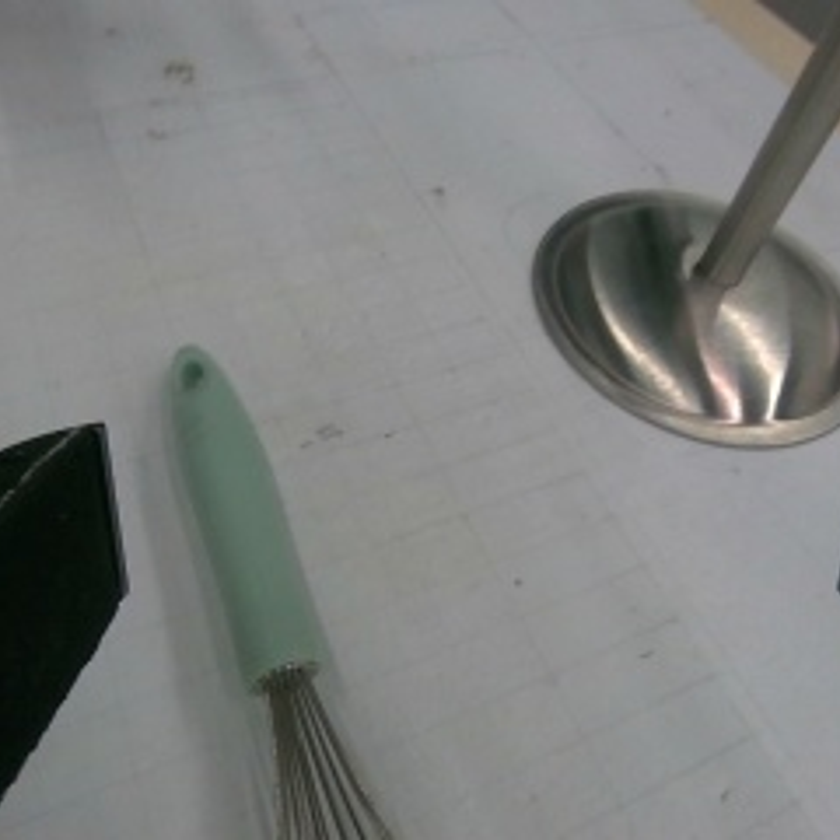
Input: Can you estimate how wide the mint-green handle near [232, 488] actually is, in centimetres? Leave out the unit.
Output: 2.5
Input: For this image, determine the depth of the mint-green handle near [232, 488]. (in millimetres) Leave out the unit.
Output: 229
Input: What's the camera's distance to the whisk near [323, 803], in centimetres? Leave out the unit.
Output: 20.2
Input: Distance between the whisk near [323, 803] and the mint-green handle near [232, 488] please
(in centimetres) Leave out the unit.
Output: 9.1
